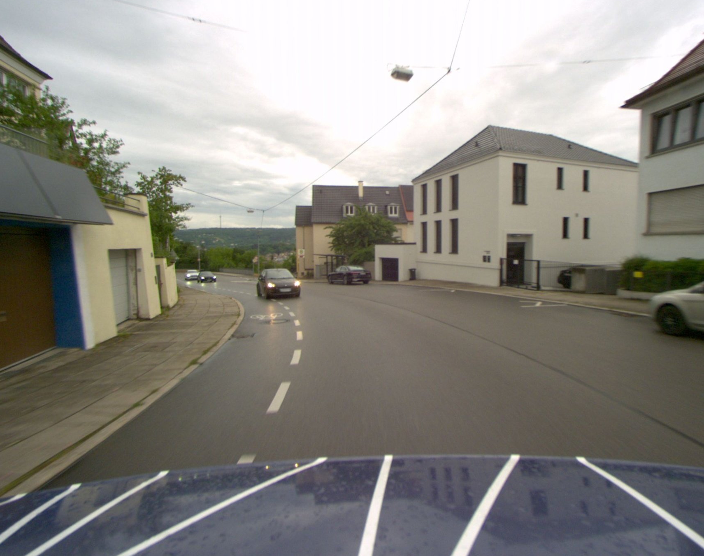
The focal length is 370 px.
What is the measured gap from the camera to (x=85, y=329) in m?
7.96

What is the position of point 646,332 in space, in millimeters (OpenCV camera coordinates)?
(6862, 1261, 8009)

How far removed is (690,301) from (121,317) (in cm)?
1357

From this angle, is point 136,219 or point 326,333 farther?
point 136,219

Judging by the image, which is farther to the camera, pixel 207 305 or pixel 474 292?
pixel 474 292

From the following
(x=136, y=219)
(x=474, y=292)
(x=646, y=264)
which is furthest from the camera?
(x=474, y=292)

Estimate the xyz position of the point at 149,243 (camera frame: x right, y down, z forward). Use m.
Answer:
(-6.09, -1.07, 12.22)

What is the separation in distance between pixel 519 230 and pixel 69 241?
64.6 ft

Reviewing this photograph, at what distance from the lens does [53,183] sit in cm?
680

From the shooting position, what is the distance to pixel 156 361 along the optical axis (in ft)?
24.2

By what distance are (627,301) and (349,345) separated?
454 inches

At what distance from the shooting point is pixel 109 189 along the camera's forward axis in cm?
1482

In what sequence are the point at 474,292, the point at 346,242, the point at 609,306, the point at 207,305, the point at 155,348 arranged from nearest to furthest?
the point at 155,348
the point at 609,306
the point at 207,305
the point at 474,292
the point at 346,242

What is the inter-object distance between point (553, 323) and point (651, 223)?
8.07m

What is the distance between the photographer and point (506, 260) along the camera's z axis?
795 inches

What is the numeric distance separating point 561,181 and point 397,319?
17057 millimetres

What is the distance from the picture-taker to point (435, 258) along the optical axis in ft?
88.0

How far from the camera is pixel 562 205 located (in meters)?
21.1

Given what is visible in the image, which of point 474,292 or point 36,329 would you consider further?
point 474,292

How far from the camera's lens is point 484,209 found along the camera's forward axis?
69.2 feet

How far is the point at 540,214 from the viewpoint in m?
20.7

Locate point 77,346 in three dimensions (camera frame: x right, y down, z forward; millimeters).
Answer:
(-5059, 1265, 7657)

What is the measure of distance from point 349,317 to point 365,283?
56.4 feet
